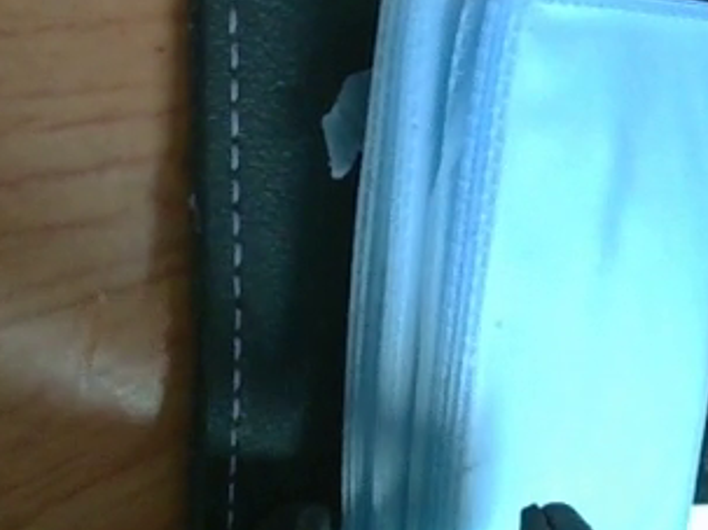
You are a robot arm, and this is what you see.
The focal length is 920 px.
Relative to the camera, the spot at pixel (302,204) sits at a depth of 8.8 centimeters.
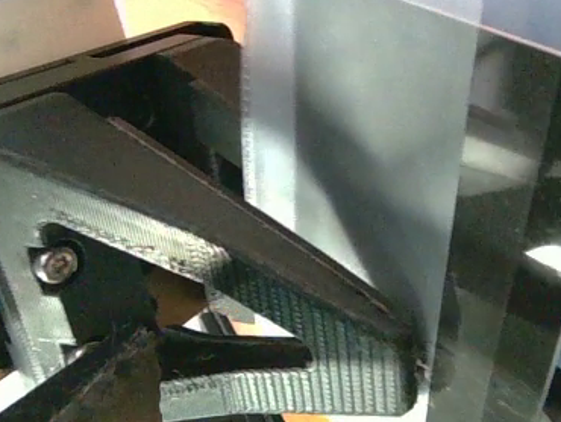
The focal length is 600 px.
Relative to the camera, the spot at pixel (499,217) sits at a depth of 6.8 centimeters.
